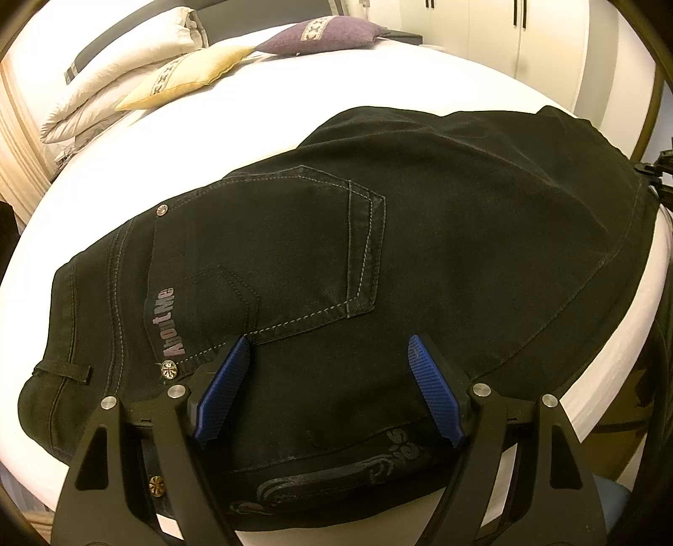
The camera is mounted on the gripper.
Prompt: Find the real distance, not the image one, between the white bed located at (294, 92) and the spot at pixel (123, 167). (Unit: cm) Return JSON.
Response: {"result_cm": 37}

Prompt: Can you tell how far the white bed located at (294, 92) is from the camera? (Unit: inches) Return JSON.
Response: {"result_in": 15}

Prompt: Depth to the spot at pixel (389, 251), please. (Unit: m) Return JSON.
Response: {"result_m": 0.14}

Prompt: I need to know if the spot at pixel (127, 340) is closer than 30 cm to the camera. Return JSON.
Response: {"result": true}

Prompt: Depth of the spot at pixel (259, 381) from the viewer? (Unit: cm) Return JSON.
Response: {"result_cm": 11}

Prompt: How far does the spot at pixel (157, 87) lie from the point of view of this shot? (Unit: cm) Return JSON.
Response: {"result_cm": 54}

